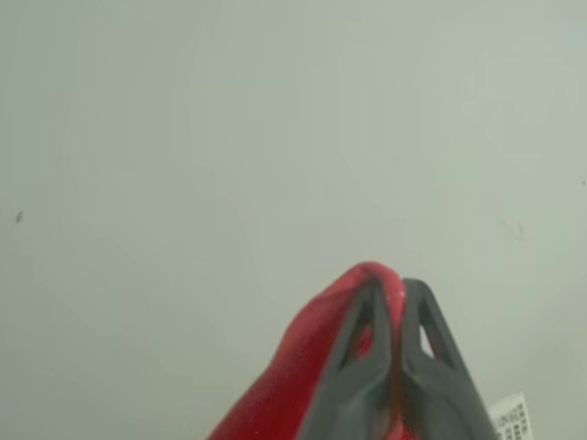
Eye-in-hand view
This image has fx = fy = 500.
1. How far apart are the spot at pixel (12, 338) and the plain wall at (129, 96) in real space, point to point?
215 mm
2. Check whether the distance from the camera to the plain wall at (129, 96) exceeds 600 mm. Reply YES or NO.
NO
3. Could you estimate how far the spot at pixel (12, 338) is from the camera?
421 mm
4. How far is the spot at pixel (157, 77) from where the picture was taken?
400 mm
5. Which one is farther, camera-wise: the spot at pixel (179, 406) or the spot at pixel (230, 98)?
The spot at pixel (179, 406)
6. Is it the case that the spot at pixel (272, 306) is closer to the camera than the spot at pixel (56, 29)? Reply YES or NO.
NO
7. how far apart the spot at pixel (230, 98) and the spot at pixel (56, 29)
124 mm
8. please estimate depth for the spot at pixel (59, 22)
369 mm
